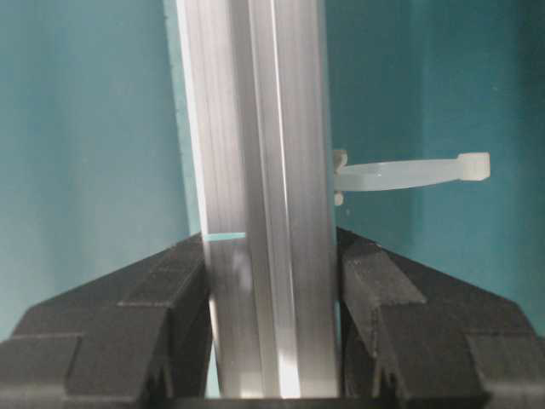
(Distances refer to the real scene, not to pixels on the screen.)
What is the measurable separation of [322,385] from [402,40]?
17.0cm

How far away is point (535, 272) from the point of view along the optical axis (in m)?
0.275

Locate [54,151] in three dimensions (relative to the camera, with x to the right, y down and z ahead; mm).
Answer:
(-98, -28, 253)

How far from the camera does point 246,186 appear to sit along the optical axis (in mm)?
112

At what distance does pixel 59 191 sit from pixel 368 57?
0.154m

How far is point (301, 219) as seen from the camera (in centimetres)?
11.4

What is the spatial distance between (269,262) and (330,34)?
15.3cm

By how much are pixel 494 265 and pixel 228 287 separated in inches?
7.81

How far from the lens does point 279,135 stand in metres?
0.110

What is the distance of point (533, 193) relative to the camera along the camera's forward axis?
26.2 centimetres

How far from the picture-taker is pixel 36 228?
26.3cm

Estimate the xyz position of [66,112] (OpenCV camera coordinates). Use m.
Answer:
(-0.091, -0.045, 0.248)

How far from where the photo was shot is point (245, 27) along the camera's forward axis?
10.7 cm

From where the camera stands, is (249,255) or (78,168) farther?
(78,168)

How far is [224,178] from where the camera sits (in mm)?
111

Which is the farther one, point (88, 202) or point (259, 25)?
point (88, 202)

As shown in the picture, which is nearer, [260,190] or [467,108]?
[260,190]
